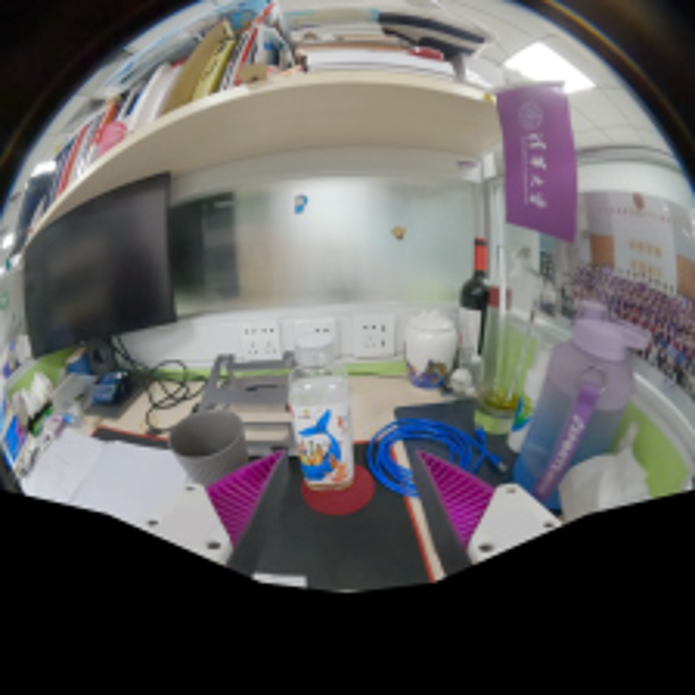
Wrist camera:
Prompt: How much distance lies between the spot at 358,522 and the spot at 308,466, point to point? (in inches)
Response: 3.2 in

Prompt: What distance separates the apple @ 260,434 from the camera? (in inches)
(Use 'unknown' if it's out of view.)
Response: unknown

Prompt: Can you see the grey cup? Write 1 for yes and 0 for no.
Response: 1

Prompt: Estimate how far the desk @ 138,417 lies from the spot at 314,203 in the physical scene. (in inches)
(Use 'unknown' if it's out of view.)
Response: 22.0 in

